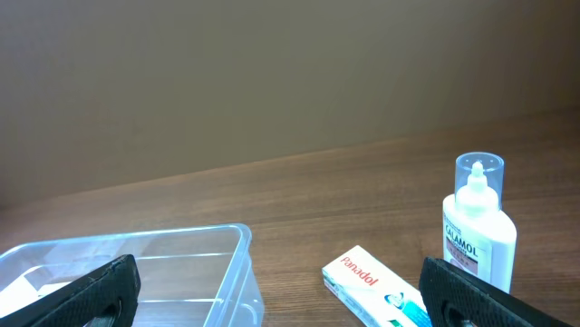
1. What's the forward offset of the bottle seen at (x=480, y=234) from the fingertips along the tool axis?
3.9 inches
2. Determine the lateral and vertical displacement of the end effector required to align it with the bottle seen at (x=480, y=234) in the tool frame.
right by 5.5 inches; down by 2.5 inches
